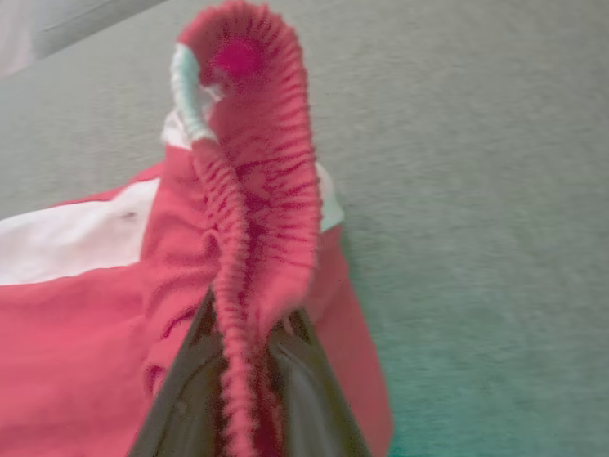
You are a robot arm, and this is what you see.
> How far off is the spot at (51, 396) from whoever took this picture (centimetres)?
13.5
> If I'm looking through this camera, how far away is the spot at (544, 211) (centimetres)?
15.0
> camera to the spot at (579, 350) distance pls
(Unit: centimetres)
12.9
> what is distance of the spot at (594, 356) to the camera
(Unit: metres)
0.127
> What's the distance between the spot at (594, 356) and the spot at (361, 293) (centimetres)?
7.0
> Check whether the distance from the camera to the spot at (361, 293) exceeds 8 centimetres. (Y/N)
Y
